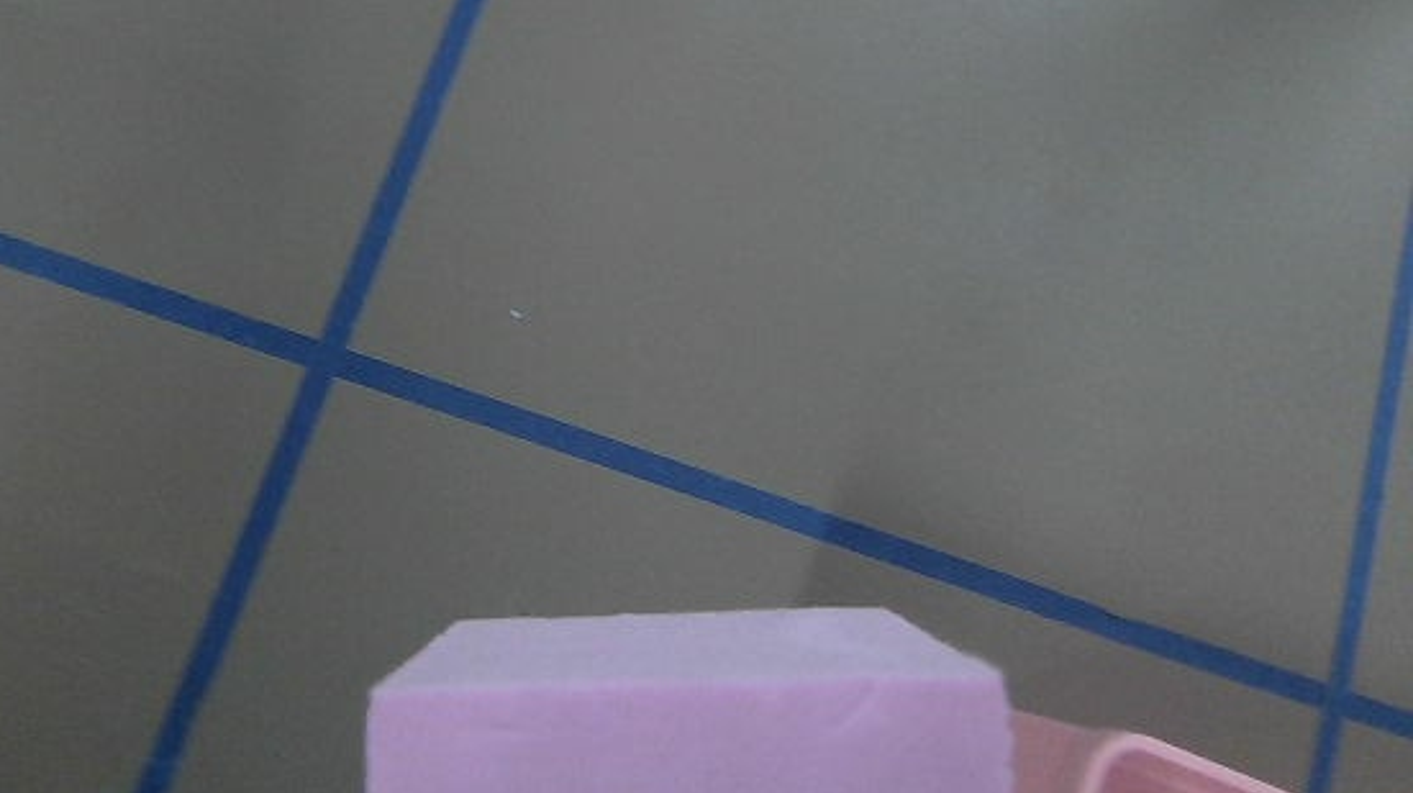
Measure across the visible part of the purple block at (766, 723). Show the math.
Actual span: about 5.4 cm
Edge pixels: (367, 723), (1009, 723)
Span in the image = 1009 - 367 = 642 px
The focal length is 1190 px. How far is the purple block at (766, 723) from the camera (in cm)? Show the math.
Distance = focal length * actual span / span in the image = 1190 * 5.4 / 642 = 10.0 cm
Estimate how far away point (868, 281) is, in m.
0.446
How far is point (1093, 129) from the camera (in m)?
0.473
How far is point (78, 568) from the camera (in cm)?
38.3
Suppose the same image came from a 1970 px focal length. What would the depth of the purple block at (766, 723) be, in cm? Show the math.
Distance = focal length * actual span / span in the image = 1970 * 5.4 / 642 = 16.6 cm
